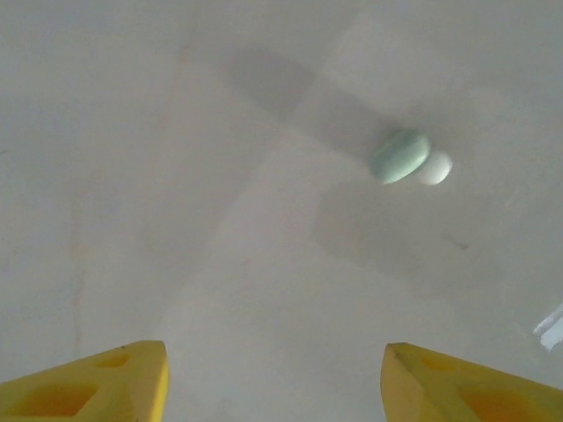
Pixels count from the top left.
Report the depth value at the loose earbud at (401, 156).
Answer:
Approx. 15.3 centimetres
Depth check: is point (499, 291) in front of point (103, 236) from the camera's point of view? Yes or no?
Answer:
Yes
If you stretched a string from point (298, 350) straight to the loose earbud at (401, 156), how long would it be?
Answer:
Approx. 9.3 centimetres
